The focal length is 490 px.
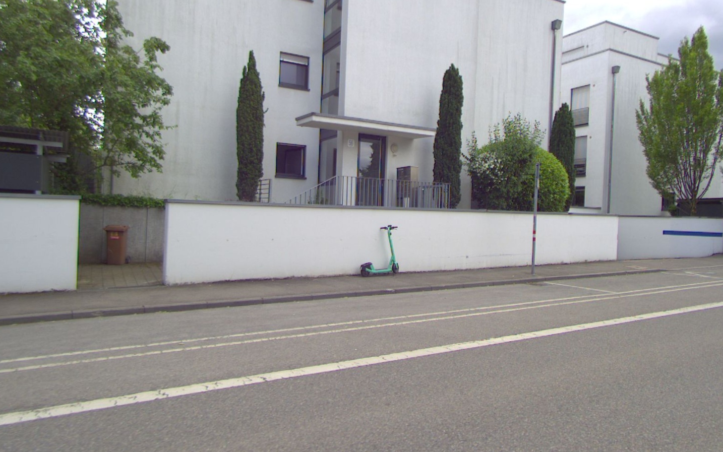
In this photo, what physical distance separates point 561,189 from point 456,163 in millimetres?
4736

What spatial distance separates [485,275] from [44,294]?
946 centimetres

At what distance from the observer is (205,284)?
948cm

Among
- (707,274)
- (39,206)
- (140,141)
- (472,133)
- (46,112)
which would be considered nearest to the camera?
(39,206)

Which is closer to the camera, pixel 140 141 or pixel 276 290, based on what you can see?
pixel 276 290

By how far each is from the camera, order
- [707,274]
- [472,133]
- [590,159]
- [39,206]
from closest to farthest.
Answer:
[39,206], [707,274], [472,133], [590,159]

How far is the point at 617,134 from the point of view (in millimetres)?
28327

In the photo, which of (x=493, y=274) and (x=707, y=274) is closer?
(x=493, y=274)

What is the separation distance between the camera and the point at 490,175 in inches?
591

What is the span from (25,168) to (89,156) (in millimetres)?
4944

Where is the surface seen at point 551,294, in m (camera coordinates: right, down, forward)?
(3.94, 1.37, 10.31)

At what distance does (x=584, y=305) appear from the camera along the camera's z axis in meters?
8.89

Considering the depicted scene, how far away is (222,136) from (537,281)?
9959mm

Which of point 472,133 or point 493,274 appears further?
point 472,133

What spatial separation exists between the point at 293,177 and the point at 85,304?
9392mm

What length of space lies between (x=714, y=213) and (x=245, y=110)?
23.7 m

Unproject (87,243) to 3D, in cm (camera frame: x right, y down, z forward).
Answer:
(-665, 41, 1165)

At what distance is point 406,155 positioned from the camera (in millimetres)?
16112

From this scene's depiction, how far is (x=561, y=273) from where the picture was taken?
45.1 ft

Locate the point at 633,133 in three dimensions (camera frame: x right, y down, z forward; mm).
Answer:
(15954, -5213, 29048)

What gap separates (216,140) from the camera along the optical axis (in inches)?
588

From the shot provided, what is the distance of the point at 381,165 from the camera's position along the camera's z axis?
51.1 ft

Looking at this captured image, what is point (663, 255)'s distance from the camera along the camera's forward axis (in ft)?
68.1
